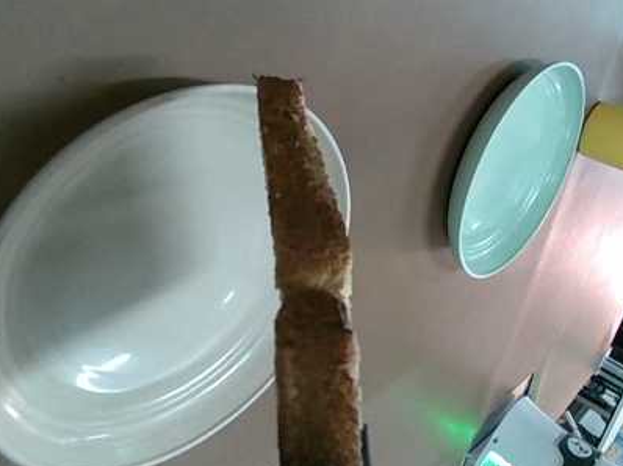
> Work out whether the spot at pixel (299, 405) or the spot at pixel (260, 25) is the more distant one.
The farther one is the spot at pixel (260, 25).
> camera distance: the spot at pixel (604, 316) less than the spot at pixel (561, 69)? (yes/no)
no
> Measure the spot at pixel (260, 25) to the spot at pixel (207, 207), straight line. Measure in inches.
Approximately 3.4 inches.
